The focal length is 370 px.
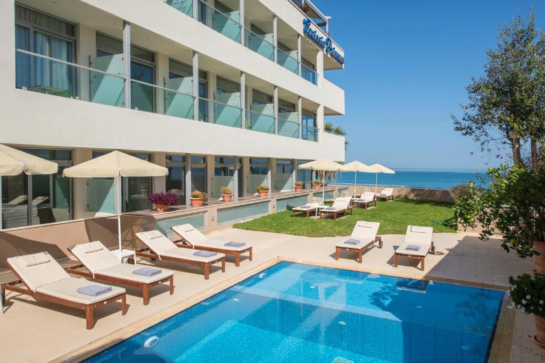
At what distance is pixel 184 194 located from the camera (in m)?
16.1

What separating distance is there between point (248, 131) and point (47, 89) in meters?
9.64

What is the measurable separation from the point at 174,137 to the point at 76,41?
417cm

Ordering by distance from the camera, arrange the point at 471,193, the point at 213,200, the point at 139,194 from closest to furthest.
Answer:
the point at 471,193 → the point at 139,194 → the point at 213,200

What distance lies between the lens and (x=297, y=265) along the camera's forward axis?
1041 cm

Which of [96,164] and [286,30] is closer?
[96,164]

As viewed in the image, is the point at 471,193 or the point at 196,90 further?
the point at 196,90

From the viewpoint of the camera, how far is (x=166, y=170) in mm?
9875

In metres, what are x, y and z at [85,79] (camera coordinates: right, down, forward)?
(-5.11, -2.79, 10.06)

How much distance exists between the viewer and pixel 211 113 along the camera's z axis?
15.4m

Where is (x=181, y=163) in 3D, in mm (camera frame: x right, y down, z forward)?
(-3960, -785, 15992)

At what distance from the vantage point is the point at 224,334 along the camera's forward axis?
623cm

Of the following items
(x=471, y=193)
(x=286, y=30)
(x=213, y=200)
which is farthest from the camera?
(x=286, y=30)

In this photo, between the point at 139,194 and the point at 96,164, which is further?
the point at 139,194

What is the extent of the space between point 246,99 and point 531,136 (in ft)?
48.9

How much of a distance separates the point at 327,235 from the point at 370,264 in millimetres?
4210

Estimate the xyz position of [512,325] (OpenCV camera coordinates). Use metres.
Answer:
(4.03, 2.42, 6.18)

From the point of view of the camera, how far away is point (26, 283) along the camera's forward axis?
6496 mm

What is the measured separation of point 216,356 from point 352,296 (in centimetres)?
360

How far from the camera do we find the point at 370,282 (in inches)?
352

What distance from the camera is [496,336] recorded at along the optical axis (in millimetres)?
5887

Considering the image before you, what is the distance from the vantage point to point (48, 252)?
854 centimetres

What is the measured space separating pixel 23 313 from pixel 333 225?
12355 mm
